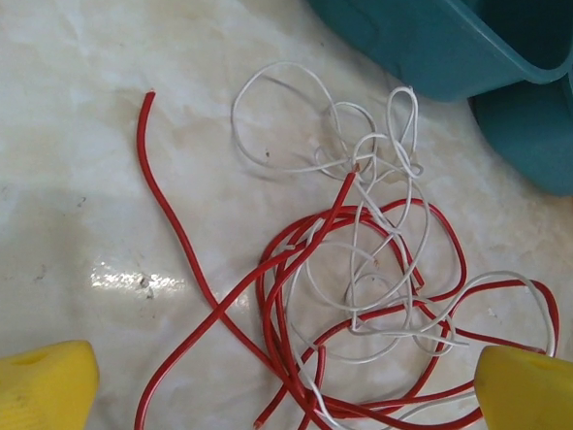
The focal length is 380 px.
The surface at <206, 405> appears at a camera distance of 15.1 cm.
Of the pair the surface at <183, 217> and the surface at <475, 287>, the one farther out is the surface at <475, 287>.
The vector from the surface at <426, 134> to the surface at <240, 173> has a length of 13.6 cm.
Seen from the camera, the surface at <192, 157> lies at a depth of 16.0 cm.
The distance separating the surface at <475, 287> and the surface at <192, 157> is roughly 20.2 cm.
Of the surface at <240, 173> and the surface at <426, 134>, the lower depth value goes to the surface at <240, 173>.
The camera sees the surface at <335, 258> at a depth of 19.5 cm.
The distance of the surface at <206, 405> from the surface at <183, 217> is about 7.6 cm.
